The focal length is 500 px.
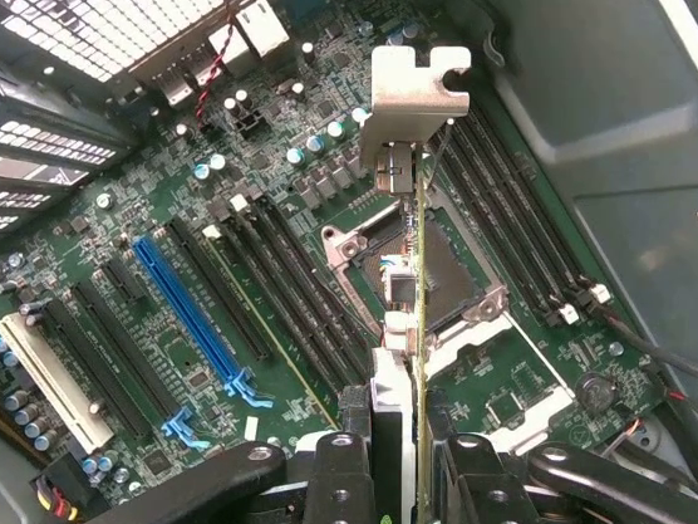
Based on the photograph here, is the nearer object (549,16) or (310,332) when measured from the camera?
(549,16)

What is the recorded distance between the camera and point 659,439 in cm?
30.3

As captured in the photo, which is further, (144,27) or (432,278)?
(432,278)

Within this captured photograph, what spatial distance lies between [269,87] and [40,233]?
0.488 ft

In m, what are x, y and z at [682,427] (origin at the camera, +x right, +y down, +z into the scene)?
(0.207, 0.103, 0.298)

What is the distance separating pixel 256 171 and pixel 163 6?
91 mm

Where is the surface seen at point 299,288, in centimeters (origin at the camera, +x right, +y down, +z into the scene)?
(-2.7, 1.4, 27.4)

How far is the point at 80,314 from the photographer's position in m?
0.28

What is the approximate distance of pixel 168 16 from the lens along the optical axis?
0.701ft

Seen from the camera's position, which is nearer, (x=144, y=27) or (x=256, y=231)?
(x=144, y=27)

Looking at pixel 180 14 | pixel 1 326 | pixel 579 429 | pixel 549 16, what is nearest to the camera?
pixel 549 16

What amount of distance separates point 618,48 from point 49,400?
31.1 centimetres

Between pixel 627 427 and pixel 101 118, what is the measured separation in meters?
0.32

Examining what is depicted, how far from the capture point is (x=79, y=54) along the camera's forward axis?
0.663 ft

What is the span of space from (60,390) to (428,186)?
0.745 feet

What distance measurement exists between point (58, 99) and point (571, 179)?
0.24 m

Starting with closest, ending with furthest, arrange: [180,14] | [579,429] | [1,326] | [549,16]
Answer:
[549,16] → [180,14] → [1,326] → [579,429]

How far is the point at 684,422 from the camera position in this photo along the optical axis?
11.59 inches

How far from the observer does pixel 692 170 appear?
0.549ft

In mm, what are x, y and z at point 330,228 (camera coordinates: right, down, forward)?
(-10, -19, 272)

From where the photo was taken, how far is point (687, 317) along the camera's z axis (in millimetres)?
228

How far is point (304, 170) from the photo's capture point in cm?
27.1

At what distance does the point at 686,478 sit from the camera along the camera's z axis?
0.985ft
